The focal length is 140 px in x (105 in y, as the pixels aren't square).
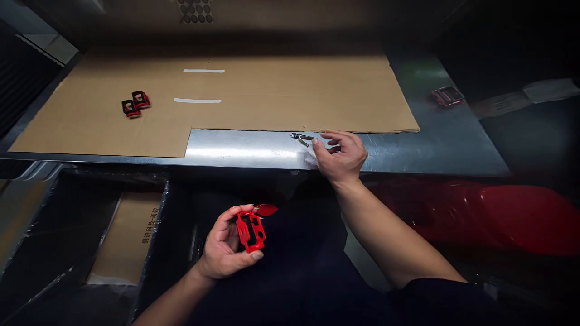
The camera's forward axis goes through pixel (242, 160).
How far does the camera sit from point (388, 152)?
324 millimetres

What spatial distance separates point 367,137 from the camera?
34.0 cm

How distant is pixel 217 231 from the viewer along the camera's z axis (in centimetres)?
21.6

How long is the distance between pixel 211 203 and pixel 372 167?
1.597ft

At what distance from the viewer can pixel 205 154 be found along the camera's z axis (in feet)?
1.104

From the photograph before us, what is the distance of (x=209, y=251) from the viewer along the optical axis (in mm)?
207

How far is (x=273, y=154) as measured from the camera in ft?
1.081

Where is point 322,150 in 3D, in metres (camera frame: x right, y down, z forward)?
(0.151, -0.024, 0.269)

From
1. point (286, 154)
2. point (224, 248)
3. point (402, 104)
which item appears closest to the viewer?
point (224, 248)

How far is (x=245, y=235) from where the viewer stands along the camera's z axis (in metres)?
0.196

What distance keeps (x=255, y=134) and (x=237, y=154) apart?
0.261ft

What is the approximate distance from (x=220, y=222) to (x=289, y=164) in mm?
210

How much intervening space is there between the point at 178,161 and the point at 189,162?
0.093 feet

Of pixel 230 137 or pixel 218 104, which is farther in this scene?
pixel 218 104

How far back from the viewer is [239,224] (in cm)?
20.6

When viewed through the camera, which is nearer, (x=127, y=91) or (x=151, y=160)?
(x=151, y=160)

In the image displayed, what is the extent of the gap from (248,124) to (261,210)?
0.428 m

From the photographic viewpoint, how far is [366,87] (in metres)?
0.389

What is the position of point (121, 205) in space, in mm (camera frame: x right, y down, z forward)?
(-554, 275, 655)

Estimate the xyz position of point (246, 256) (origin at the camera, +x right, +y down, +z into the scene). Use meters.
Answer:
(0.005, 0.170, 0.189)

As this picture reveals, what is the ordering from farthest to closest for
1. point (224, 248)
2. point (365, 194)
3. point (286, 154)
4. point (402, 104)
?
point (402, 104), point (286, 154), point (365, 194), point (224, 248)

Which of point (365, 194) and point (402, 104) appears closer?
point (365, 194)

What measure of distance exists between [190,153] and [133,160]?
13.9cm
